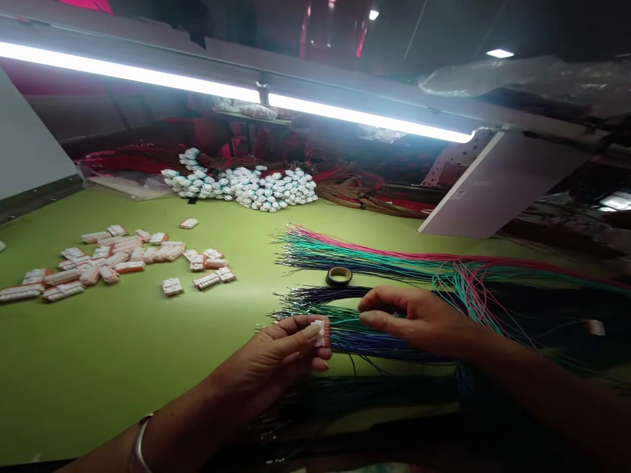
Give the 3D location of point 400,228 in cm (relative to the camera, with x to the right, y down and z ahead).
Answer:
(24.5, -2.9, 56.6)

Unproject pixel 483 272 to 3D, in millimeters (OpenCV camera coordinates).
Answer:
(388, 110, 437)

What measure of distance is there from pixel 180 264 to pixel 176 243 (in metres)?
0.06

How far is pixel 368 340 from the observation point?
28.4 cm

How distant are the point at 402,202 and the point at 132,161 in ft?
2.86

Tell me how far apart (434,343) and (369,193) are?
24.69 inches

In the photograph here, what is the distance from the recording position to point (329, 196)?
2.173ft

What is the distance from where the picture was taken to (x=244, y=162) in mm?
622

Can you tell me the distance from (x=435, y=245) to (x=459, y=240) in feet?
0.34

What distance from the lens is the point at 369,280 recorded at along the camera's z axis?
38.7cm

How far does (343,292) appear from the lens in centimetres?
35.4

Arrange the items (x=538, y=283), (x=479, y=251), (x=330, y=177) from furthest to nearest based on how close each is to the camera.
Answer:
1. (x=330, y=177)
2. (x=479, y=251)
3. (x=538, y=283)

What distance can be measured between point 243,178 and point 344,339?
1.648ft

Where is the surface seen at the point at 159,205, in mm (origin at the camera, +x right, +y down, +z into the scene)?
(-364, -97, 522)

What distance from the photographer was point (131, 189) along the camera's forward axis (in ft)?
1.78

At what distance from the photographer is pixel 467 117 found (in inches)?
10.09

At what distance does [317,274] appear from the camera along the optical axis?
0.38 meters

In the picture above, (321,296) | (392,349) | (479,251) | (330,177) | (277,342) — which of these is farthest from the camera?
(330,177)

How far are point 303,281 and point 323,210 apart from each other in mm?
316

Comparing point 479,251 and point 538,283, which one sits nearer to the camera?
point 538,283

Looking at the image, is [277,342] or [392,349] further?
[392,349]

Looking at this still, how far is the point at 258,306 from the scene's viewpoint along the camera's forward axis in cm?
31.7

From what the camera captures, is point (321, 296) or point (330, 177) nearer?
point (321, 296)
